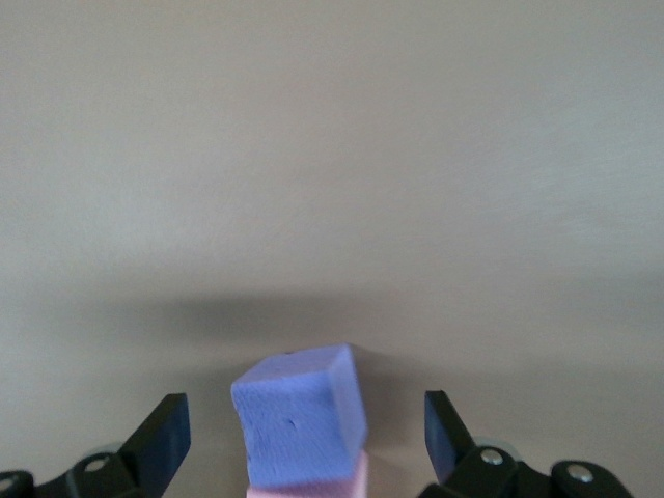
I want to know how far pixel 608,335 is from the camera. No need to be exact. 235 millimetres.
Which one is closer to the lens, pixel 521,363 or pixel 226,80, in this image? Pixel 521,363.
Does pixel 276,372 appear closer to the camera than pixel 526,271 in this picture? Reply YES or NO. YES.
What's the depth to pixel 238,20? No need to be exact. 284 millimetres.
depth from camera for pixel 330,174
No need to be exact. 271 millimetres.
